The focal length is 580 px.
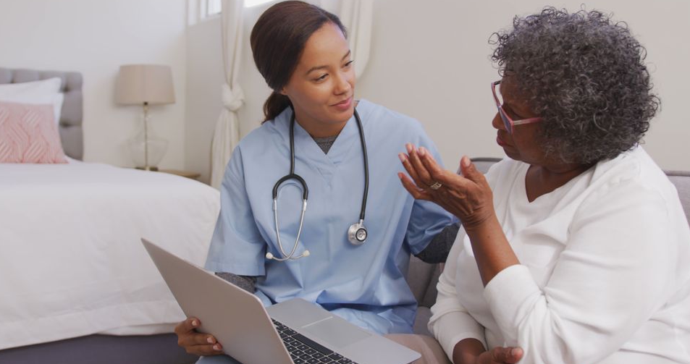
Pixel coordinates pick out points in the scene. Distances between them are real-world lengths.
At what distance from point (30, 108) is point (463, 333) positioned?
9.31ft

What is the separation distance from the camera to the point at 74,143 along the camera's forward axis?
372 centimetres

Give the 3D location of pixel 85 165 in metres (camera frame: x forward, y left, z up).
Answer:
(2.97, 1.34, 0.09)

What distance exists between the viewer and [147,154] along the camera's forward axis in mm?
4034

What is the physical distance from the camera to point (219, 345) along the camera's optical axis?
3.36ft

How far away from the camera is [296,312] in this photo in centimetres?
114

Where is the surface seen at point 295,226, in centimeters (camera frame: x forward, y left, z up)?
(128, 11, -10)

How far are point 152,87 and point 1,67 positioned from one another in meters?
0.88

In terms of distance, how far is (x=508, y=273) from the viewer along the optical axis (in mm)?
795

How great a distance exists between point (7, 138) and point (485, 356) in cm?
279

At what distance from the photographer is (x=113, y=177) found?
2258mm

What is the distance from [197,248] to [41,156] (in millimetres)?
1421

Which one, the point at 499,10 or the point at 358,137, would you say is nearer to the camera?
the point at 358,137

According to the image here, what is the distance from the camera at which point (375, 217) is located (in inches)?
50.7

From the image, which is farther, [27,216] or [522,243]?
[27,216]

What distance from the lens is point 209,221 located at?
2.10 metres

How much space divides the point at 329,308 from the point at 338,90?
1.57ft

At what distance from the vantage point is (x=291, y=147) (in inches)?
52.2

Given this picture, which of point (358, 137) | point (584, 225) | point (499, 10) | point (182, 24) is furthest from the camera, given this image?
point (182, 24)

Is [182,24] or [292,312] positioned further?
[182,24]

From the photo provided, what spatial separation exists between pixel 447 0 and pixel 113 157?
2724mm

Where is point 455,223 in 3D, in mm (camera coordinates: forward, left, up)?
(1341, -256, -95)

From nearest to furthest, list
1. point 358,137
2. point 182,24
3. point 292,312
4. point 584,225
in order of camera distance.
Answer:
point 584,225
point 292,312
point 358,137
point 182,24
